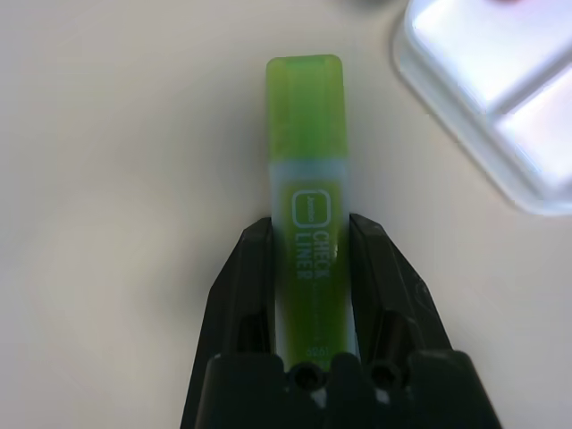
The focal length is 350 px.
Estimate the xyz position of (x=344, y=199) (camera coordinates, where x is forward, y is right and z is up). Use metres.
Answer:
(0.107, 0.018, 0.005)

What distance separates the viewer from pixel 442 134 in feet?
0.413

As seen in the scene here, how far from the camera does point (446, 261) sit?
0.403 ft

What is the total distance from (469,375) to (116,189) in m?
0.125

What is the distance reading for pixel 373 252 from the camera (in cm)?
9.7

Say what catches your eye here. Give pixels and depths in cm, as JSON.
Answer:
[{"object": "light-green highlighter", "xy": [304, 134], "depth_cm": 10.6}]

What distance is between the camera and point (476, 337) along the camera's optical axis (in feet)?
0.388

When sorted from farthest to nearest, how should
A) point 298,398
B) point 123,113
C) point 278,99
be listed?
point 123,113 → point 278,99 → point 298,398

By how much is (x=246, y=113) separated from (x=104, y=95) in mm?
55

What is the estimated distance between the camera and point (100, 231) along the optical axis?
0.437ft

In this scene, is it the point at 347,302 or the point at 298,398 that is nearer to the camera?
the point at 298,398

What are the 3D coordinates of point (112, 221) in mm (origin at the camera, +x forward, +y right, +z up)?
(133, -65, -2)

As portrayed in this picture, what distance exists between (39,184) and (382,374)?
0.139 metres

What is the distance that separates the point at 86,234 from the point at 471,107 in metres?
0.147

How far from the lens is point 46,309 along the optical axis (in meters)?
0.134

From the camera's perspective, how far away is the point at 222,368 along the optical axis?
0.062 metres

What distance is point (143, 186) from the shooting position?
132 millimetres

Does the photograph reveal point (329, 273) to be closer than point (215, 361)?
No
